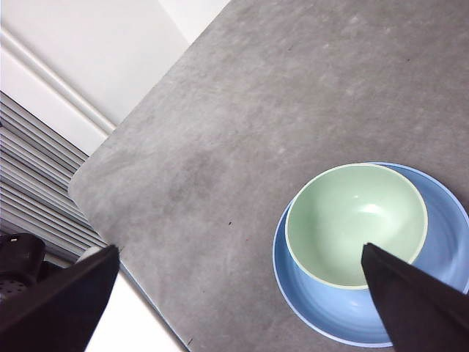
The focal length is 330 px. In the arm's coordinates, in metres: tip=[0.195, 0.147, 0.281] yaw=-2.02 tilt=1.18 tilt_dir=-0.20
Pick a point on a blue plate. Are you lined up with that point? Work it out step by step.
Blue plate: at (344, 315)
Going straight down, the gripper lands: below the image
Gap right in the image ≈ -0.022 m
Gap up in the image ≈ 0.058 m
Image right, in the arm's axes = (cos(yaw), sin(yaw)) = (cos(-2.02), sin(-2.02)) = (-0.434, -0.901)
Image up, in the arm's axes = (-sin(yaw), cos(yaw)) = (0.901, -0.434)
Move = gap right · image right + gap up · image up = -0.022 · (-0.434, -0.901) + 0.058 · (0.901, -0.434) = (0.062, -0.005) m
Goal = tip + move = (0.195, 0.147) + (0.062, -0.005) = (0.257, 0.142) m
Distance to move = √(0.062² + (-0.005)²) = 0.062 m
Lined up (within 0.02 m)? 0.062 ≥ 0.02, so no
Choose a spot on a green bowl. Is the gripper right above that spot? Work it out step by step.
Green bowl: at (357, 204)
Going straight down, the gripper lands: below the image
Gap right in the image ≈ 0.021 m
Gap up in the image ≈ 0.167 m
Image right, in the arm's axes = (cos(yaw), sin(yaw)) = (cos(-2.02), sin(-2.02)) = (-0.434, -0.901)
Image up, in the arm's axes = (-sin(yaw), cos(yaw)) = (0.901, -0.434)
Move = gap right · image right + gap up · image up = 0.021 · (-0.434, -0.901) + 0.167 · (0.901, -0.434) = (0.141, -0.091) m
Goal = tip + move = (0.195, 0.147) + (0.141, -0.091) = (0.336, 0.056) m
Distance to move = √(0.141² + (-0.091)²) = 0.168 m
Lined up (within 0.02 m)? 0.168 ≥ 0.02, so no
